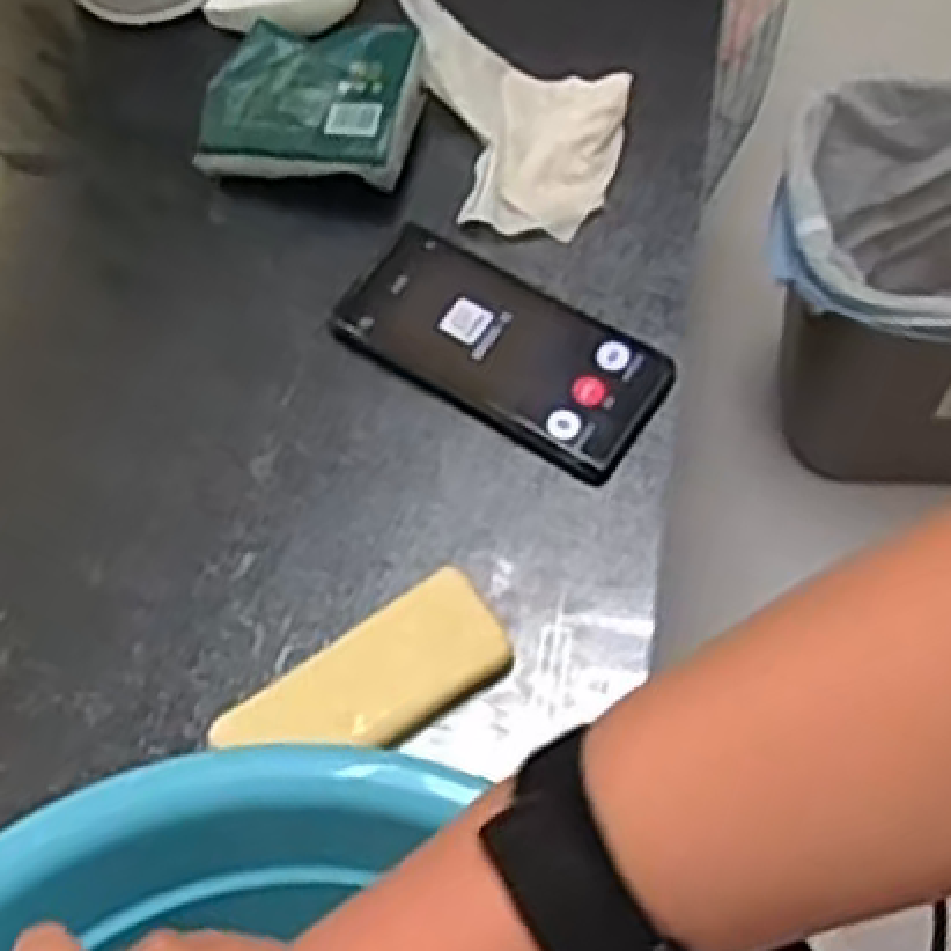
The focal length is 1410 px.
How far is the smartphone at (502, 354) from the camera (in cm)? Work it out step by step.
Opposite edges: (365, 272), (642, 432)
Actual size parallel to the image plane ≈ 16.1 cm
Size in pixels = √((642 − 365)² + (432 − 272)²) = 320 px
Depth = focal length × actual size / size in pixels = 1410 × 16.1 / 320 = 70.9 cm
